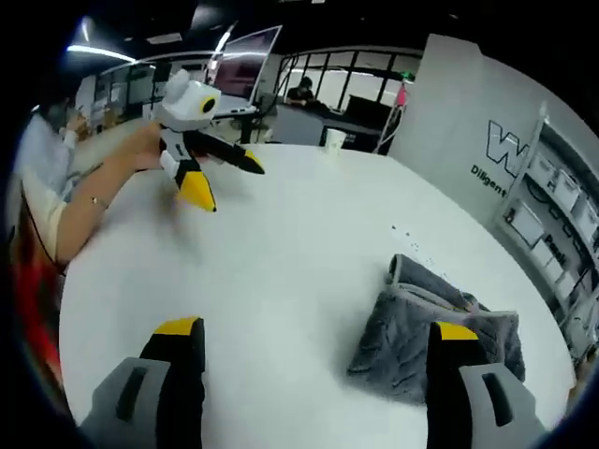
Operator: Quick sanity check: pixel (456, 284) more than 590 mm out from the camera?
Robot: Nope
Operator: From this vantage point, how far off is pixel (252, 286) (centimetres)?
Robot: 21.0 cm
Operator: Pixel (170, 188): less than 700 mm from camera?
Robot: Yep
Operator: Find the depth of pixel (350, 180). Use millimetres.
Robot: 523 mm
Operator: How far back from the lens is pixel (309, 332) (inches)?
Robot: 7.2 in
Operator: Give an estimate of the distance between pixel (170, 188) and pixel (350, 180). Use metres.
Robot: 0.442 m
